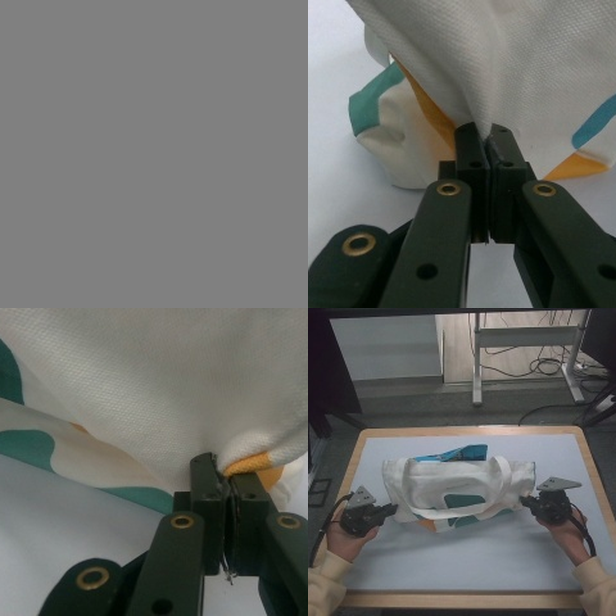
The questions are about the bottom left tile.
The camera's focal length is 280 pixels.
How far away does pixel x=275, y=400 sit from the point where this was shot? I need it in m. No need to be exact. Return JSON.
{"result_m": 0.08}
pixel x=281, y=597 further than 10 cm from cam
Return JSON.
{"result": false}
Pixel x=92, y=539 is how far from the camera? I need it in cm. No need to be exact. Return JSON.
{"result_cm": 17}
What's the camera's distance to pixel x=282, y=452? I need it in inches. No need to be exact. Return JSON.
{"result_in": 3}
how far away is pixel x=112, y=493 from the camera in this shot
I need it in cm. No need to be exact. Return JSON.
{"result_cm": 19}
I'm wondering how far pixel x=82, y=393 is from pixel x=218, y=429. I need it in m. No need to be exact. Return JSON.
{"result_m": 0.06}
